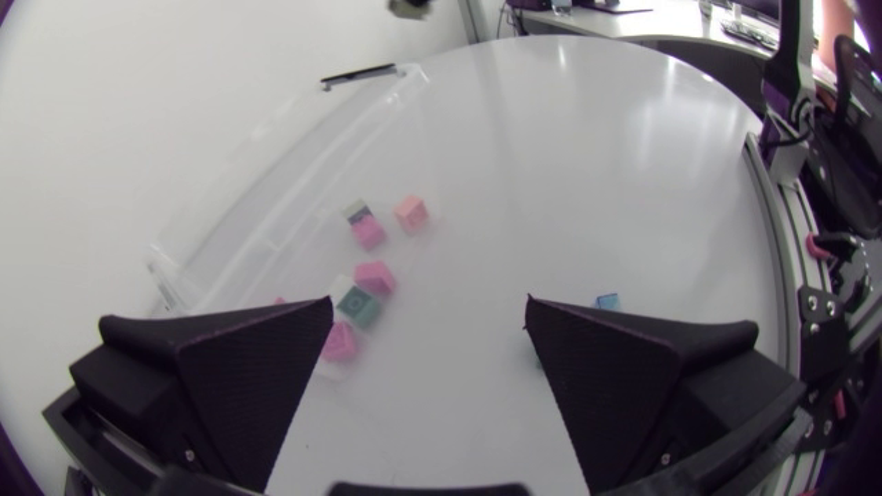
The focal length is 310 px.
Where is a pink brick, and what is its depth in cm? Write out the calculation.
Location: (375, 280)
Edges: (354, 277), (393, 277)
Size in the image = 393 − 354 = 39 px
Real size ≈ 4.0 cm
Distance = focal length × real size ÷ size in the image = 310 × 4.0 ÷ 39 = 31.8 cm
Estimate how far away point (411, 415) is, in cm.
22.7
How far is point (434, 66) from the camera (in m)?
0.777
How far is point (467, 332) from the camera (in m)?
0.267
